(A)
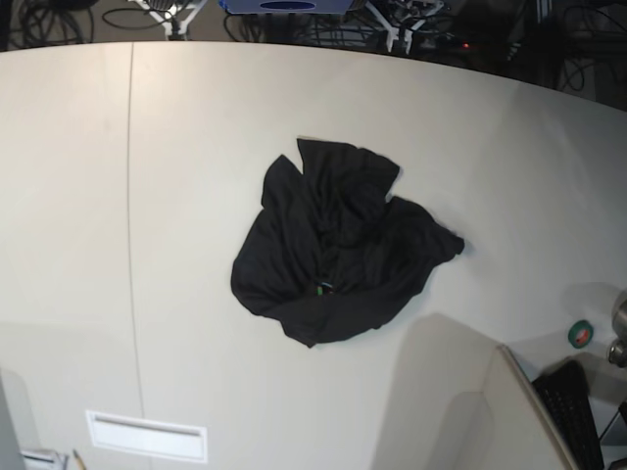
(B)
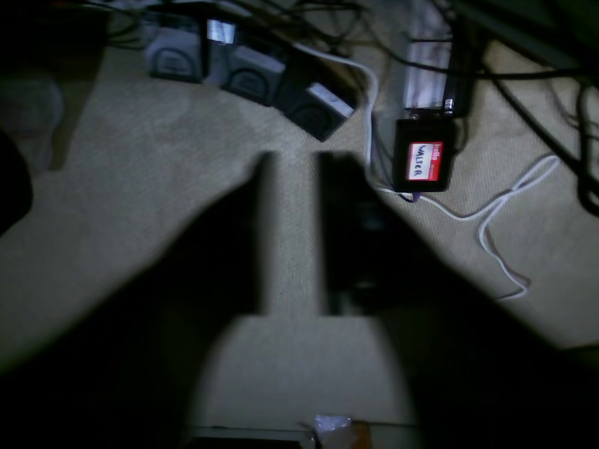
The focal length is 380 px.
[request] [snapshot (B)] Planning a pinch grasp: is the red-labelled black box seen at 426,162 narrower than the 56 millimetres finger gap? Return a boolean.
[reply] False
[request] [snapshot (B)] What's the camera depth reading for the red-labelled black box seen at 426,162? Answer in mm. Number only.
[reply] 630
